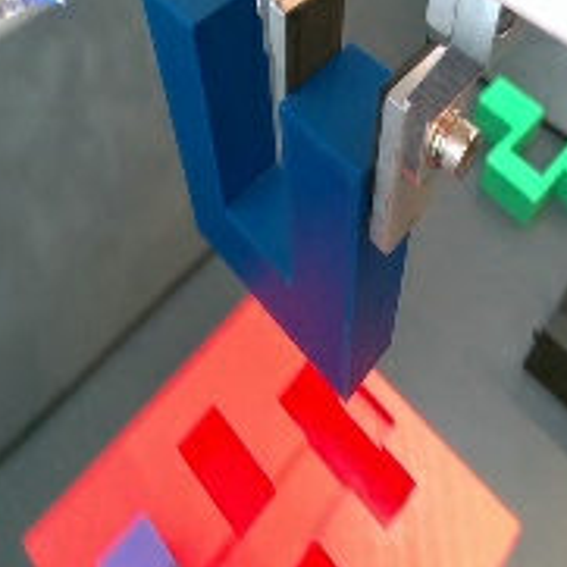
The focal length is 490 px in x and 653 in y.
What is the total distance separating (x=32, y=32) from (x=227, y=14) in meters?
0.309

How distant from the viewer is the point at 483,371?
0.421m

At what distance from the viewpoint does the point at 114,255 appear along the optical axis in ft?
1.454

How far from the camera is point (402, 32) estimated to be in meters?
0.595

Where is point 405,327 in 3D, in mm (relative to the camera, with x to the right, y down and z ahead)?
(112, 30, 445)

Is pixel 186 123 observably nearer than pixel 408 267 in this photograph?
Yes

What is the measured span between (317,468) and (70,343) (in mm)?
229

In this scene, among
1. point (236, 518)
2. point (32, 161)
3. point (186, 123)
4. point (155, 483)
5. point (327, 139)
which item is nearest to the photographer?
point (327, 139)

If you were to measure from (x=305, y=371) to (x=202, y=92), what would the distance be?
0.876ft

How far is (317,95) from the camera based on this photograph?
0.468ft

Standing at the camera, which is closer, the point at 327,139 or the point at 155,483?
the point at 327,139

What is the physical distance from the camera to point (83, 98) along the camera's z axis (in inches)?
16.73

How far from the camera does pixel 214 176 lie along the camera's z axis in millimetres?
205

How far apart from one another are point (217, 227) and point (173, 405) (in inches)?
6.57

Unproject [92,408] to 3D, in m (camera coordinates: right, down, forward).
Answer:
(-0.161, 0.079, 0.425)

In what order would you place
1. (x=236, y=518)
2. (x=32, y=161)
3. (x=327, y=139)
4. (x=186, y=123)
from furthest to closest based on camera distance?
(x=32, y=161)
(x=236, y=518)
(x=186, y=123)
(x=327, y=139)

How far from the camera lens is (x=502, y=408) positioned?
1.327 ft

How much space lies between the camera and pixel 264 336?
1.263 feet

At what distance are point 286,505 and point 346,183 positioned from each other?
245mm

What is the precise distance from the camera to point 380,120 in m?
0.120

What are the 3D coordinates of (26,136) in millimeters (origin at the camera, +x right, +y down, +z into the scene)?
(-206, -89, 406)

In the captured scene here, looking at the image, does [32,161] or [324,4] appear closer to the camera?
[324,4]

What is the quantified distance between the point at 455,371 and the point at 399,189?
32.8cm
